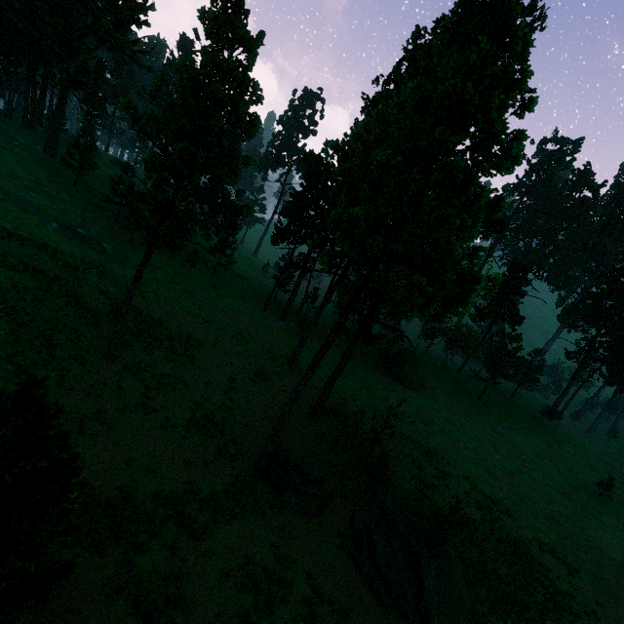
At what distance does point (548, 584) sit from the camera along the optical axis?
906 inches

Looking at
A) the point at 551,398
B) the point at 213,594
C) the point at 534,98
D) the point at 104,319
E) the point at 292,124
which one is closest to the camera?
the point at 213,594

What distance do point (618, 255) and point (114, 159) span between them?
112405 millimetres

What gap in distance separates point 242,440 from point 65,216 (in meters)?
32.4

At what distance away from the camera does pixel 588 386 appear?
7638cm

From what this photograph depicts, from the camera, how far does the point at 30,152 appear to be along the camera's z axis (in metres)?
45.9

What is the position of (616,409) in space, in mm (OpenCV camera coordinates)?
(69580, 22154, 71250)

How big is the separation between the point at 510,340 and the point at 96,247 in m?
63.6

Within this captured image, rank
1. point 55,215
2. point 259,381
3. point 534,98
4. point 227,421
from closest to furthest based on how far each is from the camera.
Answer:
point 534,98, point 227,421, point 259,381, point 55,215

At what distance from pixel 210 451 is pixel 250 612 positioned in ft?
30.1

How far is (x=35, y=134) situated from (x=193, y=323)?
2038 inches

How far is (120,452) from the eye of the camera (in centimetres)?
1752

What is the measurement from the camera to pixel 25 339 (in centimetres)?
2000

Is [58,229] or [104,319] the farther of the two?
[58,229]

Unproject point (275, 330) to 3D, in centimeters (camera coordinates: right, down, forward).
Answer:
(-545, 269, 4647)

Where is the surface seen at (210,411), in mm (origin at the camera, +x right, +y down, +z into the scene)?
(-7700, 7552, 23578)

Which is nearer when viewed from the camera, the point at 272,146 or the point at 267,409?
the point at 267,409

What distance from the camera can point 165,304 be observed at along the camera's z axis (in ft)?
117

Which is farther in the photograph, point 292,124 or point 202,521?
point 292,124

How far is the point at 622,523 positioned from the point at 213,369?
2029 inches

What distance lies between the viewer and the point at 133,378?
22406mm

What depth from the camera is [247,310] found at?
47281mm

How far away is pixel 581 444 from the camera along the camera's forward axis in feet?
194
